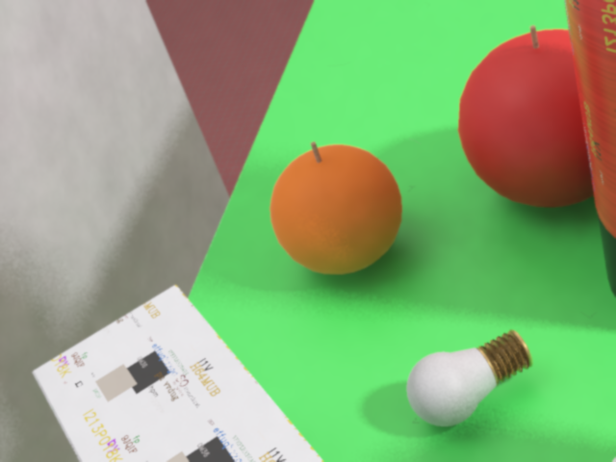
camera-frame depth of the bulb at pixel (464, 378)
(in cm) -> 39.0 cm
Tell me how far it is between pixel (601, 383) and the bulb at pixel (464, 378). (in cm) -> 5.5 cm
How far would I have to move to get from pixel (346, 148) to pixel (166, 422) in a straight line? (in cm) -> 18.4 cm
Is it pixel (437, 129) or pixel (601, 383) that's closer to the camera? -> Pixel (601, 383)
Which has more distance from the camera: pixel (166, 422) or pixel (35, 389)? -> Pixel (35, 389)
